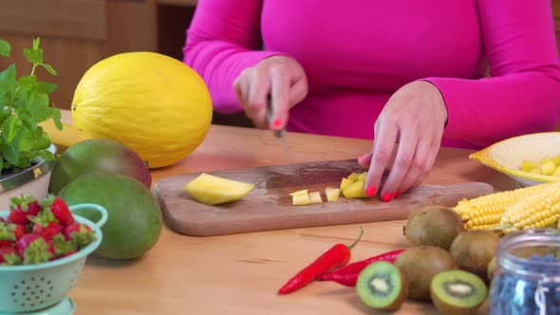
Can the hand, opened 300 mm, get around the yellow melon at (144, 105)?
yes
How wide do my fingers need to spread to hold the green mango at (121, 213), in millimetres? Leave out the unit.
87
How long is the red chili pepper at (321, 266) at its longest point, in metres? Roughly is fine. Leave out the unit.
0.11
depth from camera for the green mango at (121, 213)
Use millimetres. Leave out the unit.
1234
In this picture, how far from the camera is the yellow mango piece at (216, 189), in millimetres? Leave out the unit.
1435
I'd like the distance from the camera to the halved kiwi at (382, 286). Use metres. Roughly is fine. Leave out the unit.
1.17
